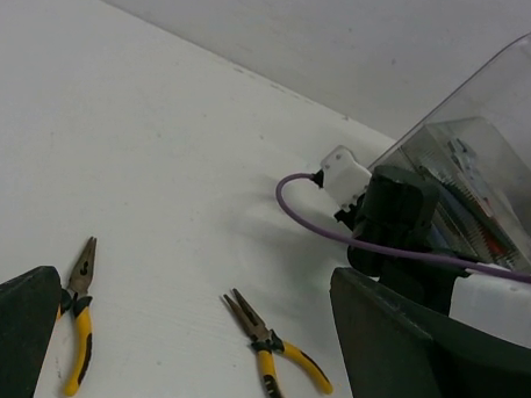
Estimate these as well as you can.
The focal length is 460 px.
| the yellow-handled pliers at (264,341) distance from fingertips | 37.8 cm |
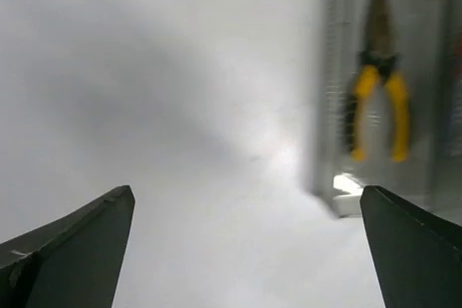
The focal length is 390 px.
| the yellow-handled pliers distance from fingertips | 26.1 cm |
